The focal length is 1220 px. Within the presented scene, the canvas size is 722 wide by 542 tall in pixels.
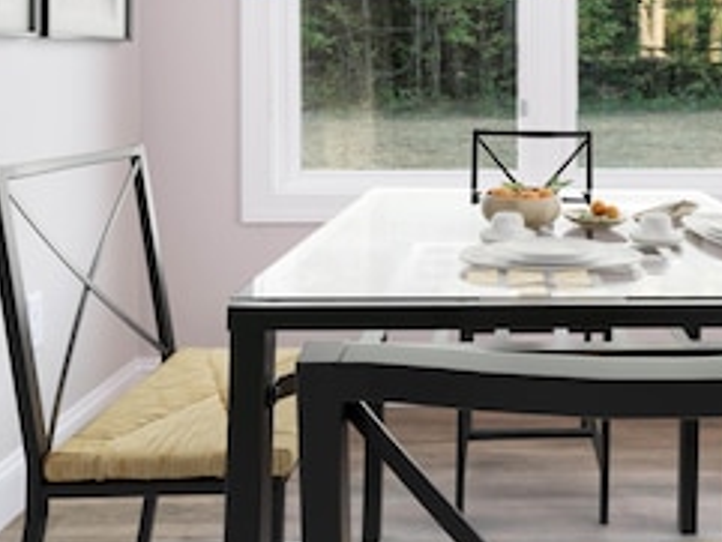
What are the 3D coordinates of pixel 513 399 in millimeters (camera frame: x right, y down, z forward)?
(100, 83, 793)

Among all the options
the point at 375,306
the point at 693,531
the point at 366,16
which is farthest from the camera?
the point at 366,16

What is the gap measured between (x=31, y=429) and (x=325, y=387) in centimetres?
110

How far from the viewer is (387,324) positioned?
156 centimetres

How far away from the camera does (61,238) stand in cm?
319

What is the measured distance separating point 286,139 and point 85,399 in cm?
97

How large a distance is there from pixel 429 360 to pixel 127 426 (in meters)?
1.23

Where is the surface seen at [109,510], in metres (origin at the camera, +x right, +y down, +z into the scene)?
(-0.57, 0.54, 3.02)

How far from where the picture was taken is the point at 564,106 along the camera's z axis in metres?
3.66

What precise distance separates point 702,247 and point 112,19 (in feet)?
6.64

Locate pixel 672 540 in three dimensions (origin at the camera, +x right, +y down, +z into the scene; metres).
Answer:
(0.67, 0.58, 2.62)

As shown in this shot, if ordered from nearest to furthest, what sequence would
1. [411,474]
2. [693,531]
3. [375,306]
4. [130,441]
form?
[411,474] → [375,306] → [130,441] → [693,531]

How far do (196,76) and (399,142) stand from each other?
0.64 meters

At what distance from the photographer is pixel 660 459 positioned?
10.3 feet

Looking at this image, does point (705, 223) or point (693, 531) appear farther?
point (693, 531)

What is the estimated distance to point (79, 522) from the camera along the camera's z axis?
2930mm

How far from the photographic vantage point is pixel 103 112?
3.45 meters

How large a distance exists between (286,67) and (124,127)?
20.2 inches

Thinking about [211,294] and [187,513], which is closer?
[187,513]

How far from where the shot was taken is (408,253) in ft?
6.34

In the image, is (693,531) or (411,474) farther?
(693,531)

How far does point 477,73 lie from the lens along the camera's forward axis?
12.2 ft

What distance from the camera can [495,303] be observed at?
1.54 metres
